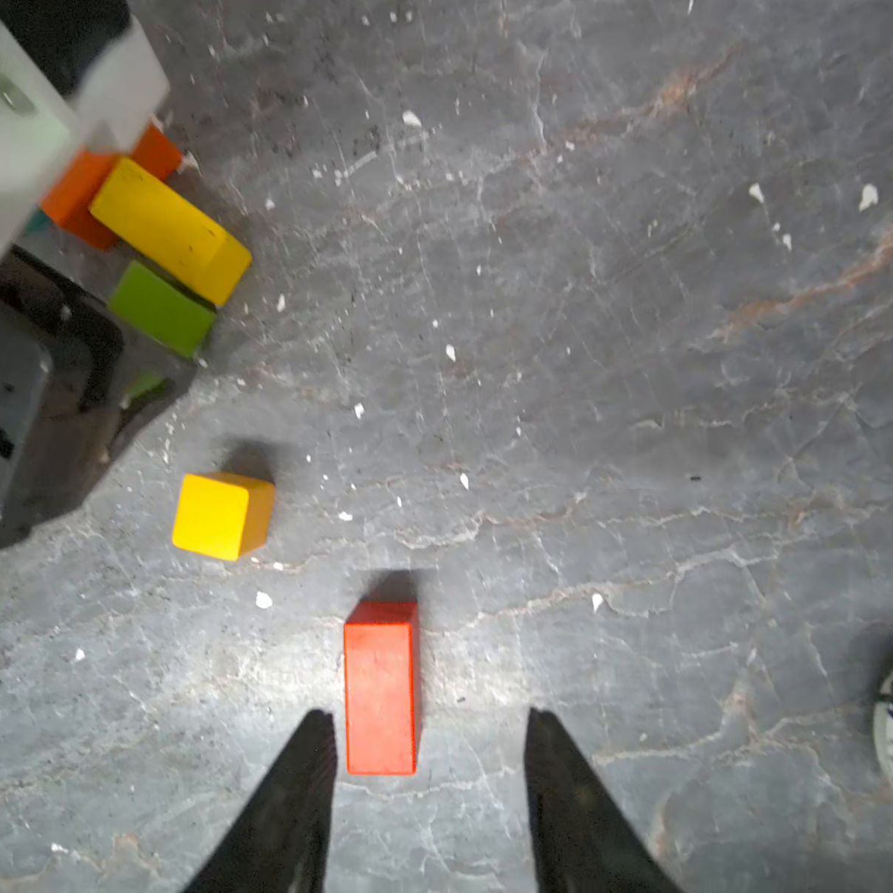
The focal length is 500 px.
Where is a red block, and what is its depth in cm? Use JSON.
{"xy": [380, 630], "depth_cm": 20.9}
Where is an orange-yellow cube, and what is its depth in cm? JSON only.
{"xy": [226, 504], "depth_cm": 21.2}
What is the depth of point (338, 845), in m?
0.063
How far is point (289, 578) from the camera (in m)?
0.242
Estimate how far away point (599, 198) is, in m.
0.232
